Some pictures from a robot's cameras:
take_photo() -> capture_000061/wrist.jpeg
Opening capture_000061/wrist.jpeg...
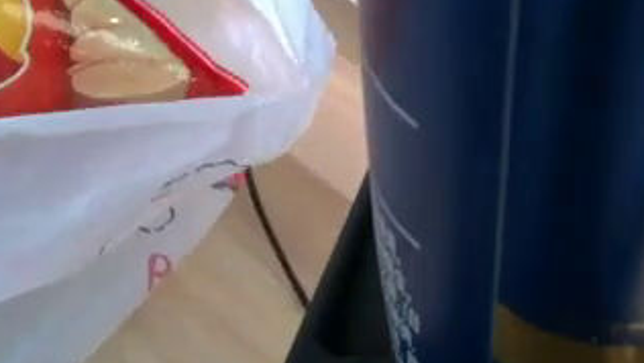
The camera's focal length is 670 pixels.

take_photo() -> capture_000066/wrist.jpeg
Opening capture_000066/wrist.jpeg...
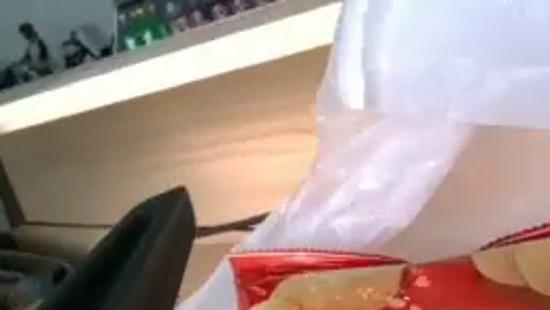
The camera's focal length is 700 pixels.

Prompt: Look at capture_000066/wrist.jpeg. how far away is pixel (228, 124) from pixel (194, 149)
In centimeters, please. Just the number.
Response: 4.4

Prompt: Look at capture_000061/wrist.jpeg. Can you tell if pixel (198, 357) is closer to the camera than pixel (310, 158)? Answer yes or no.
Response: yes

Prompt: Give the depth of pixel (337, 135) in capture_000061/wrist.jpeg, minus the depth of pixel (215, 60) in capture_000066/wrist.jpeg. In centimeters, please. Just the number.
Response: 11.1

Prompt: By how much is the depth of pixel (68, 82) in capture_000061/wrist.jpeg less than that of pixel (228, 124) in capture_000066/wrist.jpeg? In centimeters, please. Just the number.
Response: 28.1

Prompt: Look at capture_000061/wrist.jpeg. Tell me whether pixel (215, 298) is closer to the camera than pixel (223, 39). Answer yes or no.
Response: no

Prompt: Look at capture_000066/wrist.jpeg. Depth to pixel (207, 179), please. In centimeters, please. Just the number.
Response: 54.8

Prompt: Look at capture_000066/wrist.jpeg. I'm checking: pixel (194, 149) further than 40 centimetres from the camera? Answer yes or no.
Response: yes

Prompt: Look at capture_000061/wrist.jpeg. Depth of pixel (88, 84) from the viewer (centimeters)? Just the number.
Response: 23.0

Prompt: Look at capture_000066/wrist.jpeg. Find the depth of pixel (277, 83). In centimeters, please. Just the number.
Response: 46.9

